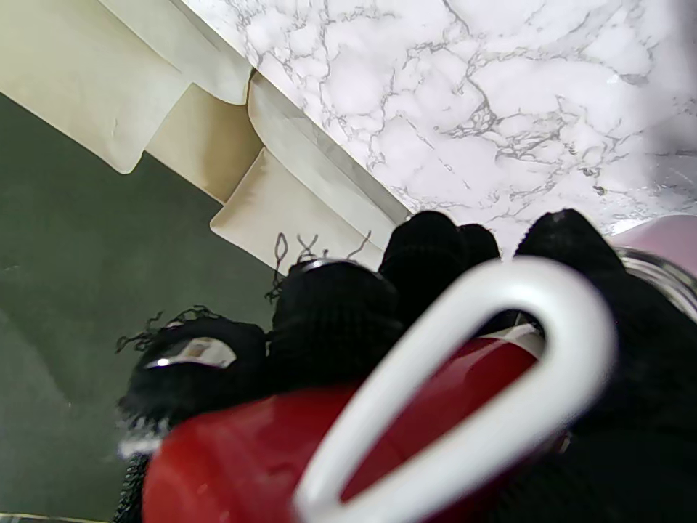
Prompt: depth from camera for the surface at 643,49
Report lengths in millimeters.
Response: Around 209 millimeters.

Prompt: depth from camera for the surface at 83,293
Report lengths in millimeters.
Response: Around 510 millimeters.

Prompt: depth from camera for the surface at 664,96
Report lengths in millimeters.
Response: Around 225 millimeters.

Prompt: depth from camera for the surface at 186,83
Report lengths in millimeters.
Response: Around 532 millimeters.

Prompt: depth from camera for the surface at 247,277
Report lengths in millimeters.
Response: Around 650 millimeters.

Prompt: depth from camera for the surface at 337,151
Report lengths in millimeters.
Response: Around 650 millimeters.

